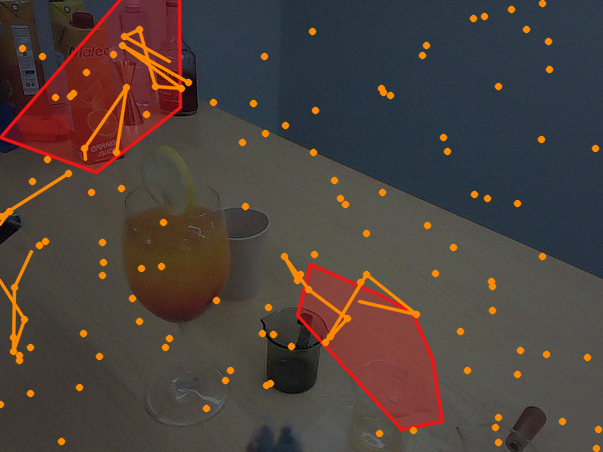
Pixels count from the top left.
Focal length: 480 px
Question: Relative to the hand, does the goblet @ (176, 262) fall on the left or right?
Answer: left

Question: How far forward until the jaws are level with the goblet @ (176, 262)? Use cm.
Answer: roughly 21.3 cm

